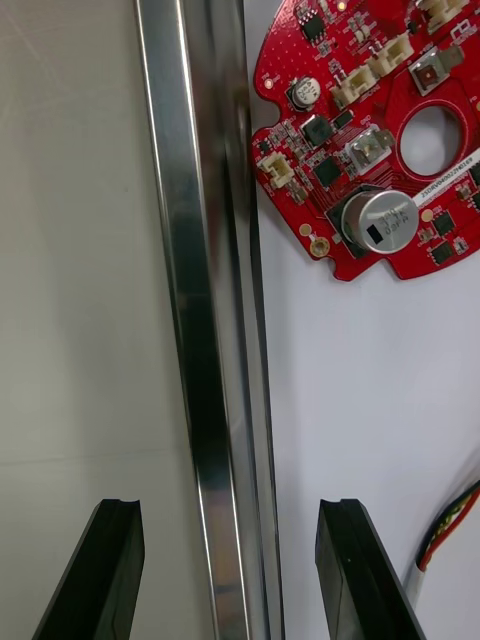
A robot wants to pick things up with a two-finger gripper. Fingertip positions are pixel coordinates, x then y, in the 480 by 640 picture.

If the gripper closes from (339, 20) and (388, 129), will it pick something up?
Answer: Yes

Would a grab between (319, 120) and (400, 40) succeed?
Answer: No

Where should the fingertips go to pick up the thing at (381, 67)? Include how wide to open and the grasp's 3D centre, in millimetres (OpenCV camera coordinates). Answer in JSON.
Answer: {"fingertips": [[338, 21], [393, 123]], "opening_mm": 28, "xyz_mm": [35, -63, 100]}

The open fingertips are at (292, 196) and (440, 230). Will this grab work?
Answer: Yes

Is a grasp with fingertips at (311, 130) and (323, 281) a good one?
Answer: No

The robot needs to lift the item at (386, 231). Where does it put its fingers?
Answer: [[346, 283], [391, 148]]

